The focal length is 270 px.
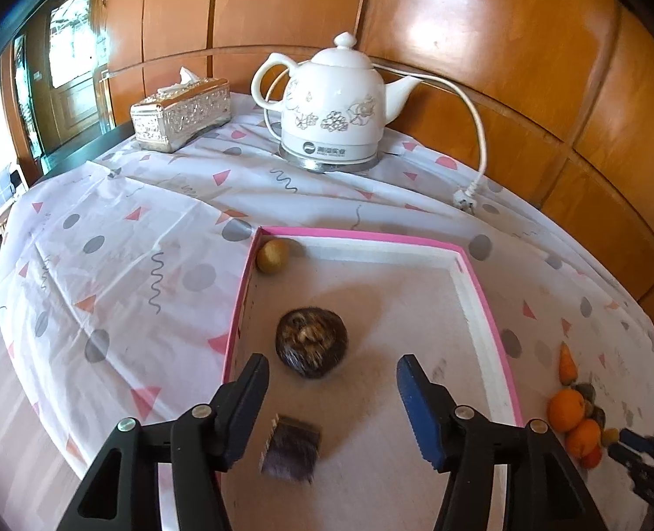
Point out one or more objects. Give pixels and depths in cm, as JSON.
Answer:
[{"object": "dark round fruit", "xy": [312, 344], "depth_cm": 15.7}, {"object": "pink-rimmed tray", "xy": [436, 304], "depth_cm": 21.8}, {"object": "silver tissue box", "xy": [181, 112], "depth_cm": 35.2}, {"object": "white electric kettle", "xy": [334, 110], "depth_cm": 29.2}, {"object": "small yellow fruit", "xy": [273, 255], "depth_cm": 20.5}, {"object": "dark cut block", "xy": [293, 451], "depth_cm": 10.5}]

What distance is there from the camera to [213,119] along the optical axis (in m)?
0.428

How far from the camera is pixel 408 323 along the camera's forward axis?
203 mm

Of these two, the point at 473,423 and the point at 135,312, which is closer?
the point at 473,423

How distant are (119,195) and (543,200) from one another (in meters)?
0.675

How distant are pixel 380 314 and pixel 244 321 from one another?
0.339 ft

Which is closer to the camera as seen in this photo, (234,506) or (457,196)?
(234,506)

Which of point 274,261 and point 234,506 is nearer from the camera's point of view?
point 234,506

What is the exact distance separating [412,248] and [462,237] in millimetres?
85

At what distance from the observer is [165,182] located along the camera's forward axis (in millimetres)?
310

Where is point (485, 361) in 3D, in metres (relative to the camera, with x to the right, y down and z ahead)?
(0.125, 0.073, 0.174)

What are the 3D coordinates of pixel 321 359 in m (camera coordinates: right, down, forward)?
(-0.003, 0.056, 0.155)

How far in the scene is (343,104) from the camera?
28.8cm

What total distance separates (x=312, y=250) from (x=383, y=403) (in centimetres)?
13.7

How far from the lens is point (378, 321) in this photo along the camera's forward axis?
20.1 centimetres

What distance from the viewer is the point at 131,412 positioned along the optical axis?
4.99 inches

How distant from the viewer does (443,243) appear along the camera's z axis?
23.1cm

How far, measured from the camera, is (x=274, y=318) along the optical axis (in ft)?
0.630
